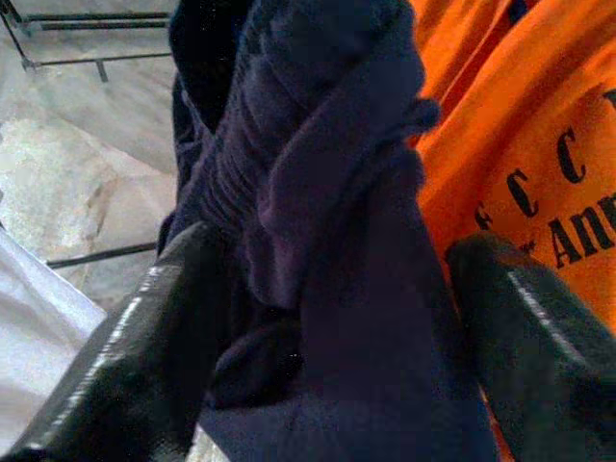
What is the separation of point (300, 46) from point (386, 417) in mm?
79

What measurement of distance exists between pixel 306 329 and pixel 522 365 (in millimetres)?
49

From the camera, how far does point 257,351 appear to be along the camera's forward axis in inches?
4.68

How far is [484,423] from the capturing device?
0.081 meters

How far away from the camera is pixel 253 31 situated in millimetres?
81

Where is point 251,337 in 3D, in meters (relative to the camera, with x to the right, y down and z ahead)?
(-0.017, 0.033, 0.118)

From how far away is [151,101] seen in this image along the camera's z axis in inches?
42.26

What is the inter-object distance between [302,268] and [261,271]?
15 mm

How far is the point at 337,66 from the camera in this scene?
7.6 cm

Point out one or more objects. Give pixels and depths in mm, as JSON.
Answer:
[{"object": "navy garment", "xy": [327, 173], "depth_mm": 82}]

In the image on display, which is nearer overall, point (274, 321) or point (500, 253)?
point (500, 253)

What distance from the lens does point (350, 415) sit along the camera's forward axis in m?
0.091

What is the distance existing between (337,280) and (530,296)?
0.134 ft

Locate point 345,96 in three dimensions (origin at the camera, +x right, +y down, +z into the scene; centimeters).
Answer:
(0.7, -2.5, 7.5)

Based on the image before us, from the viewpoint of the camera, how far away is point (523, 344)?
0.217ft

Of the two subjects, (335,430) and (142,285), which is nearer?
(142,285)

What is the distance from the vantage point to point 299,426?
0.106 meters
